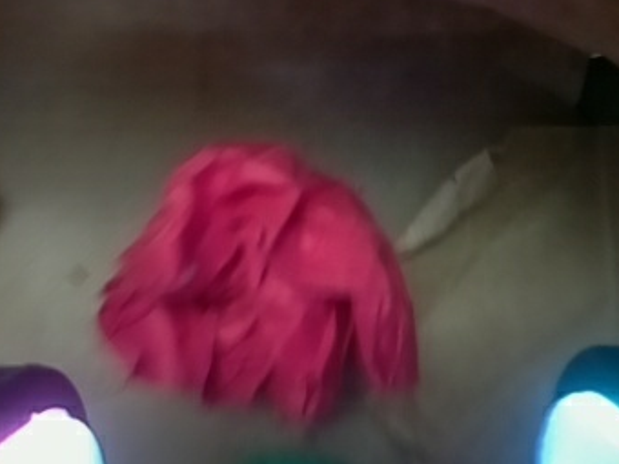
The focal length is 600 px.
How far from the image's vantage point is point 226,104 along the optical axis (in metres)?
0.137

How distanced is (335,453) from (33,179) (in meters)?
0.093

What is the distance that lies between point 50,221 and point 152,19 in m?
0.052

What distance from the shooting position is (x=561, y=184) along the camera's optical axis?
0.440ft

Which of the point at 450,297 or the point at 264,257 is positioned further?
the point at 450,297

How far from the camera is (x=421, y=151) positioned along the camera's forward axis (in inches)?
5.37

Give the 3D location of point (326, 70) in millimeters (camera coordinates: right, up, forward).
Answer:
(4, 36, 133)

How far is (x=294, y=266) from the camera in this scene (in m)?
0.096

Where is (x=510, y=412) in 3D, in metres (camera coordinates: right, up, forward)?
(0.045, -0.040, 0.135)

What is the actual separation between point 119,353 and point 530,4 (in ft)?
0.297

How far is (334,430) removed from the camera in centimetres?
13.4

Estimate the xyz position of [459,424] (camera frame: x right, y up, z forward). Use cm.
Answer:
(3.3, -4.3, 13.5)

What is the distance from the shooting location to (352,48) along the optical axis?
13.1 cm

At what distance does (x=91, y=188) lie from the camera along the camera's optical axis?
0.137 m

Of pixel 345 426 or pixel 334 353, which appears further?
pixel 345 426

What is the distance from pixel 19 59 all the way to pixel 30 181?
2.8 centimetres

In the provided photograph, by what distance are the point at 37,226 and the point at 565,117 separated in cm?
12.4

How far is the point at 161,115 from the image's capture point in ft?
0.451

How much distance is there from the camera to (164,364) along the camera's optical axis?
11.4 centimetres

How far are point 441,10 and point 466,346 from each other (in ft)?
0.242
